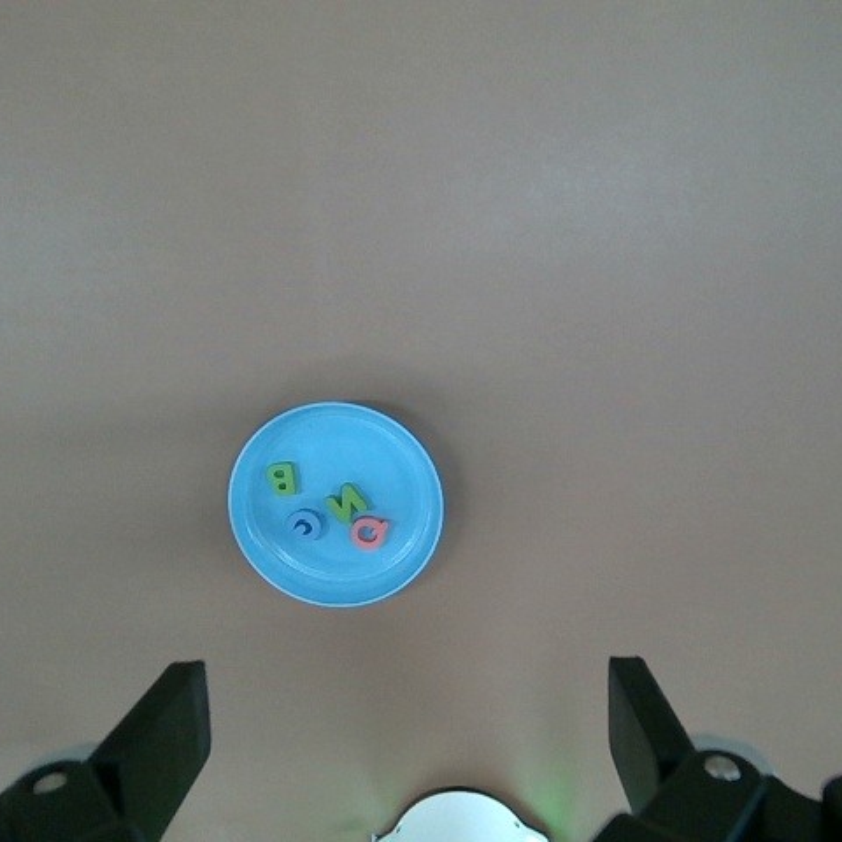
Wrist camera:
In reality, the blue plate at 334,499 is 0.197 meters wide.
